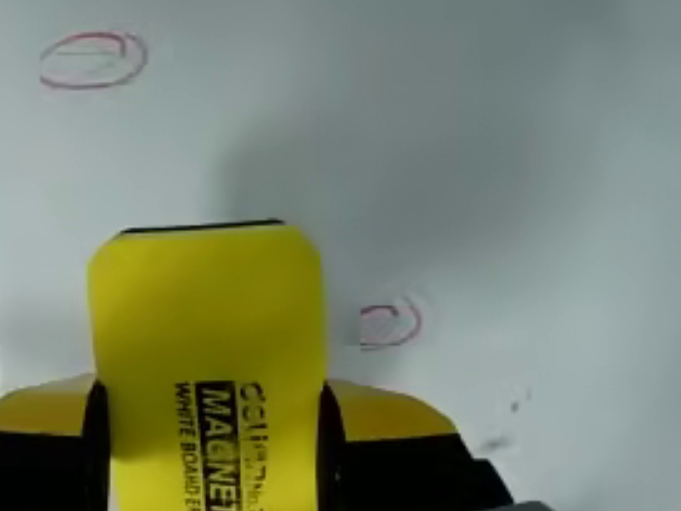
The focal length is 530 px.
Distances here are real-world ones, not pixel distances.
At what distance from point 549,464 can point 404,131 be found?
20.1 centimetres

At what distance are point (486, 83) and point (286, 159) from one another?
9.7cm

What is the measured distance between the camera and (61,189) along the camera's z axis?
169 mm

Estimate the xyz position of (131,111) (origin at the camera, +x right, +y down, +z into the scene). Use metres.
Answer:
(-0.074, -0.051, 0.173)

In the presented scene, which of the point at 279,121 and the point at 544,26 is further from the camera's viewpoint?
the point at 544,26

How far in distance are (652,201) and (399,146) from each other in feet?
0.551

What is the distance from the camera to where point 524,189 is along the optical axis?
9.07 inches

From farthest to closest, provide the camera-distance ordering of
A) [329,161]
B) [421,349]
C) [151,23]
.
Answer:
1. [421,349]
2. [329,161]
3. [151,23]

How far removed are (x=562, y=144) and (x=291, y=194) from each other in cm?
13.5

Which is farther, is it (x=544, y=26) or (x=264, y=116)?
(x=544, y=26)

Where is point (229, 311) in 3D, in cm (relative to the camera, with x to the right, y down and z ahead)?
(-2.0, 1.1, 9.6)

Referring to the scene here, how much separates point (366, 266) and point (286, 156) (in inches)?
2.12

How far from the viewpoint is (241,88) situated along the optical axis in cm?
18.4

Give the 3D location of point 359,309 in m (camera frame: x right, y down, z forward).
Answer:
(0.008, 0.022, 0.212)

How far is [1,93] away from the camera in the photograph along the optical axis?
0.156 meters

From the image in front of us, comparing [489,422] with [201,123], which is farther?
[489,422]

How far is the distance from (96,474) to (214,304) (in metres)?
0.039

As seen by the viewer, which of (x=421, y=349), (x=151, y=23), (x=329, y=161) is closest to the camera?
(x=151, y=23)

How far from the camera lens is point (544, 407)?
25.5cm

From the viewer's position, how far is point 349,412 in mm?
95

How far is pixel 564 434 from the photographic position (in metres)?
0.264

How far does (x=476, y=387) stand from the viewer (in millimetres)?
237

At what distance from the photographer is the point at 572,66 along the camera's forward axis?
23.3 centimetres
